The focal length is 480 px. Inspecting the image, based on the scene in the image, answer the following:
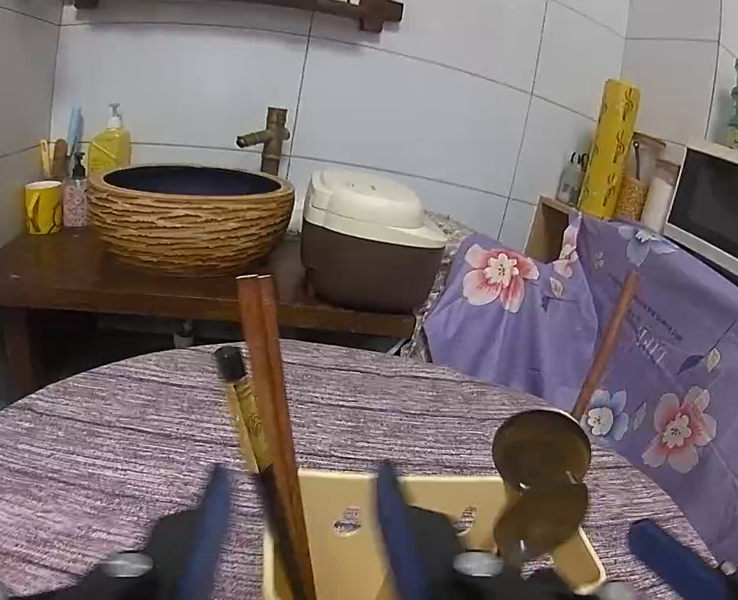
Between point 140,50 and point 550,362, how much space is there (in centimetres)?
107.7

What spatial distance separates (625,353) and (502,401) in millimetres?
497

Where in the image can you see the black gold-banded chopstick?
[242, 410]

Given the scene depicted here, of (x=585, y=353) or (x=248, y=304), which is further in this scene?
(x=585, y=353)

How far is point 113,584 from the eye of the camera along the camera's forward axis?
63 millimetres

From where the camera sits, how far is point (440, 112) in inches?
44.67

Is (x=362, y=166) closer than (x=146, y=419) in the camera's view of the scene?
No

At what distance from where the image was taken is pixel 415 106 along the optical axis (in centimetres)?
111.7

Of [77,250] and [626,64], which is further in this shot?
[626,64]

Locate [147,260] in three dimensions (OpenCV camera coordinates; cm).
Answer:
(-35.1, -7.0, 71.3)

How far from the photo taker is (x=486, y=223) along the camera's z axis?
1284 millimetres

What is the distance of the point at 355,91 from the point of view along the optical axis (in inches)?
42.11

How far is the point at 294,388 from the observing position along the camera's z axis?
0.51m

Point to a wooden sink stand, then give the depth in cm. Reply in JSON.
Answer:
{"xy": [162, 280], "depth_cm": 72.1}

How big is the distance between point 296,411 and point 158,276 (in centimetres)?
40.5

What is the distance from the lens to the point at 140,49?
0.90m

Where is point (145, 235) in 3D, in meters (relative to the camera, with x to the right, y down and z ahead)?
(-0.340, -0.106, 0.683)

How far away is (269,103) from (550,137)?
0.75 metres

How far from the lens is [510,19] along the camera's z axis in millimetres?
1068
